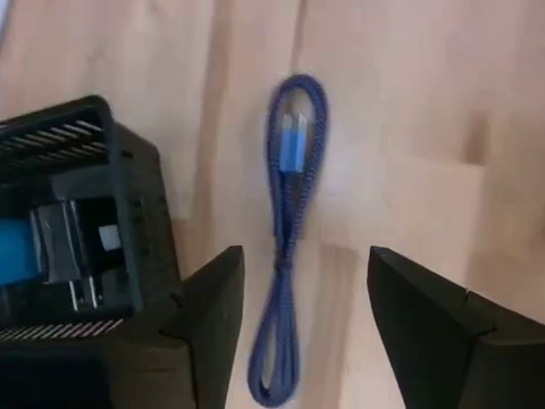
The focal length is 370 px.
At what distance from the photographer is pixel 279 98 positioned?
0.562 ft

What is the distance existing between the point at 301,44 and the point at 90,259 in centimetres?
14.9

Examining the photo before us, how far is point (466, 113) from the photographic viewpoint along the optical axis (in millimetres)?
154

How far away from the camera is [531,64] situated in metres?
0.15

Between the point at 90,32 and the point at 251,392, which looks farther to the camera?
the point at 90,32

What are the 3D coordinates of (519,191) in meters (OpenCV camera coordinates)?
(0.102, -0.005, 0.150)

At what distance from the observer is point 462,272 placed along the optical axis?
158mm

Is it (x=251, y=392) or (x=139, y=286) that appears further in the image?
(x=251, y=392)

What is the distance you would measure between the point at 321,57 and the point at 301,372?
0.493 ft

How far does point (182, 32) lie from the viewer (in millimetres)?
189

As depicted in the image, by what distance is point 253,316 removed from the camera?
0.609 feet

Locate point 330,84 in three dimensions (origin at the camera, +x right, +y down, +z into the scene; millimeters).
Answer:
(27, -55, 170)

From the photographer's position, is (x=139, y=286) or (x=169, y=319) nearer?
(x=169, y=319)

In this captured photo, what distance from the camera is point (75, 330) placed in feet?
0.66

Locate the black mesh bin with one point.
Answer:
(132, 205)

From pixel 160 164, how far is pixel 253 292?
8.2 cm

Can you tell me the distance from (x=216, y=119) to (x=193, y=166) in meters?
0.03

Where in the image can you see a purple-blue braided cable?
(291,216)

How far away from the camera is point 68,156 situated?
185 mm
